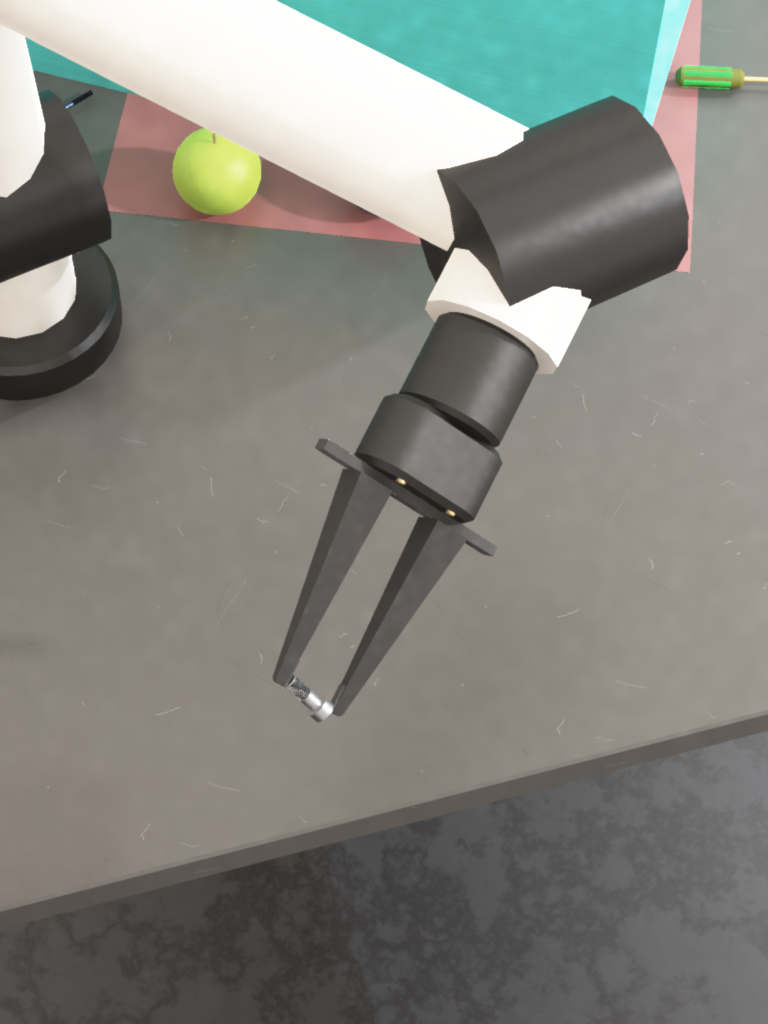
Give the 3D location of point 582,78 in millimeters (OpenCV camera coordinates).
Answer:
(129, -282, 1266)

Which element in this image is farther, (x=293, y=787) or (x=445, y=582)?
(x=445, y=582)

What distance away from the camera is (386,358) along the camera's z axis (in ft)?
4.22

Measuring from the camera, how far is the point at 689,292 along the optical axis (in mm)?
1323

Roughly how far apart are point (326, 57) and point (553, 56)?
0.31 metres

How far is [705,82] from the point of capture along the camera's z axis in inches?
55.65

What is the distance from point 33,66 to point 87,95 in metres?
0.05

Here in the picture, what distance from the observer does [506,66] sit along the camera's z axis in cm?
127.7

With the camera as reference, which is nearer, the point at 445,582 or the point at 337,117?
the point at 337,117

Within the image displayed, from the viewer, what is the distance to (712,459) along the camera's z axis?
125.0cm

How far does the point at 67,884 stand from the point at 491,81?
0.59 metres

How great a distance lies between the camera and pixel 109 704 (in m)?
1.15

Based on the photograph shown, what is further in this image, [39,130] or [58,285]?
[58,285]

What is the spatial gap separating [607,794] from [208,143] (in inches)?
32.52

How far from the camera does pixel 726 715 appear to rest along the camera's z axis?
1.15 metres

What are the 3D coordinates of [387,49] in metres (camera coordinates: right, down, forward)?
(0.002, -0.308, 1.296)

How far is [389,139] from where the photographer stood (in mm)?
983
